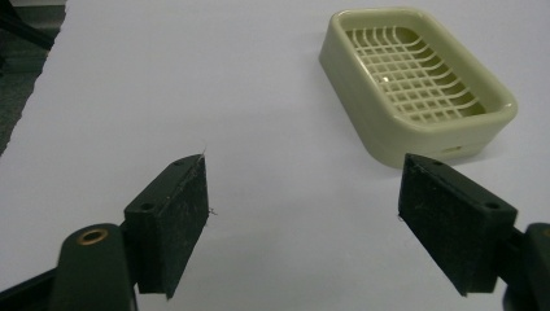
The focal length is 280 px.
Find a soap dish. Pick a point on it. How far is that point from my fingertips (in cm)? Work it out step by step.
Where the fingertips would meet: at (299, 174), depth ≈ 11.4 cm
Soap dish: at (428, 104), depth ≈ 18.6 cm
Forward = object depth − fingertip depth = 18.6 − 11.4 = 7.2 cm
Right of the fingertips ≈ 9.2 cm
Down from the fingertips ≈ -4.2 cm
Straight-line distance = √(forward² + right² + down²) = √(7.2² + 9.2² + (-4.2)²) = 12.4 cm
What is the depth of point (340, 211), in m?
0.151
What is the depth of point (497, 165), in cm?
17.7
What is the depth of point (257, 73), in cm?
21.1
